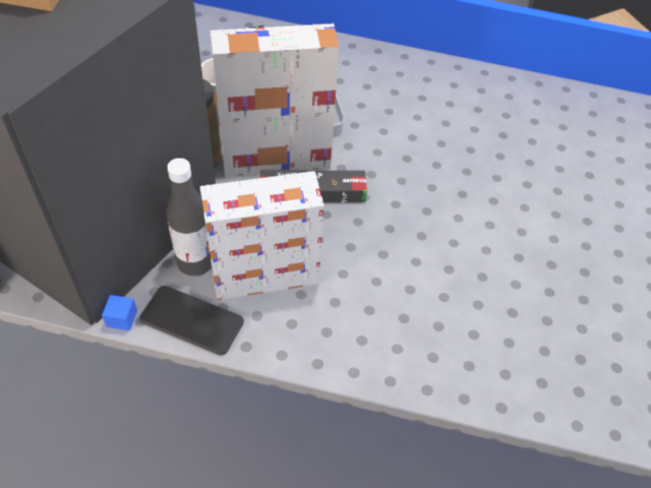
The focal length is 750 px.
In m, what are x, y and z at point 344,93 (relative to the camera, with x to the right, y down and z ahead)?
(0.037, -0.298, 1.471)

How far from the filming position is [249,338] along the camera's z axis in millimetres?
1146

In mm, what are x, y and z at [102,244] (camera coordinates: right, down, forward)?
(-313, 1, 1056)

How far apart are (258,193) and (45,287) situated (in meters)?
0.376

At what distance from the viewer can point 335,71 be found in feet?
3.826

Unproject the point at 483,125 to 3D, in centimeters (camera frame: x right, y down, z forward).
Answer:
(30.6, -23.0, 143.5)

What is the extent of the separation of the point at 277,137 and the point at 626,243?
0.631m

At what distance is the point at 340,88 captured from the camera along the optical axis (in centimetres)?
147.7

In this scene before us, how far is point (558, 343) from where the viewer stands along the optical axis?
116.2 centimetres

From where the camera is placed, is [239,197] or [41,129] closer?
[41,129]

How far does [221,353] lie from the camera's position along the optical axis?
1.121 metres

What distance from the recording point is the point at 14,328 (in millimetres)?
2095

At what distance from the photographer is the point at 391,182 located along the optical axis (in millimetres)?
1341

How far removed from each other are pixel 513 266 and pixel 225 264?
483mm

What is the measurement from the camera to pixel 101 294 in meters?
1.119

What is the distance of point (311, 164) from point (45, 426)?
3.615 feet

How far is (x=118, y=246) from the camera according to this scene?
1094 millimetres

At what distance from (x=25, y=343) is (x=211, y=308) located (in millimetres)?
1125

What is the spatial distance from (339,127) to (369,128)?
6.8 centimetres
